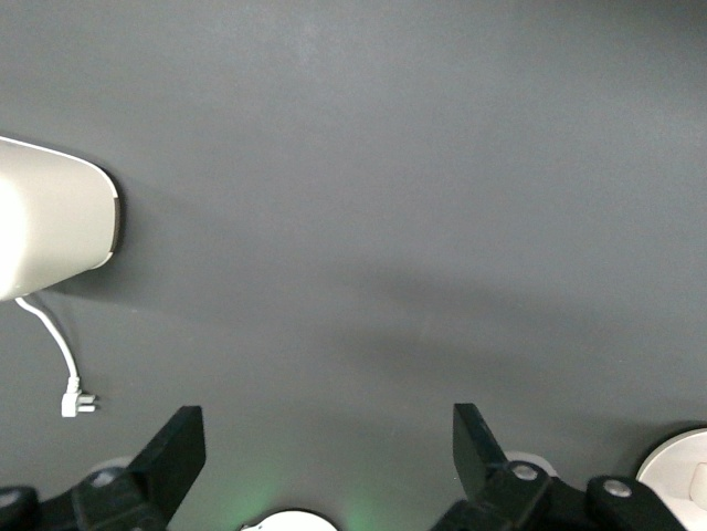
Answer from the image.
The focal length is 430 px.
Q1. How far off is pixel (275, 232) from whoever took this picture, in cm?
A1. around 53.1cm

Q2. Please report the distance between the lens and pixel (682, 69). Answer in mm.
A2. around 462mm

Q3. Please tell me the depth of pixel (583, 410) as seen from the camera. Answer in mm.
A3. around 580mm

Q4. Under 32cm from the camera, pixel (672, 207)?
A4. no

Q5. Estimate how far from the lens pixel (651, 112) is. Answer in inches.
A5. around 18.7in

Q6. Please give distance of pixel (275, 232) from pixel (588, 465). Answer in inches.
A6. around 21.4in

